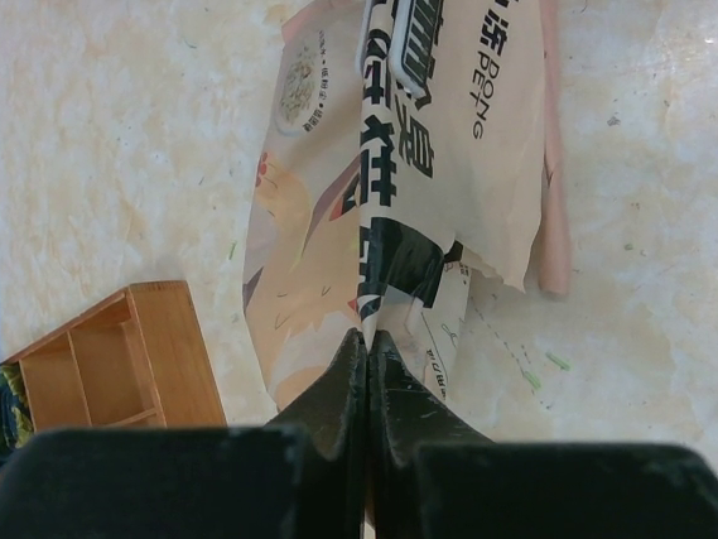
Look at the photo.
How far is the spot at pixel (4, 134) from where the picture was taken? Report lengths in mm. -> 526 mm
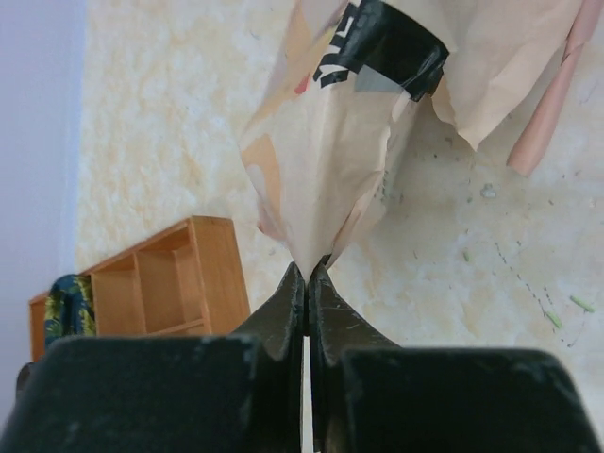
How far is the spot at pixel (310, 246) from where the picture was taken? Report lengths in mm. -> 127 mm
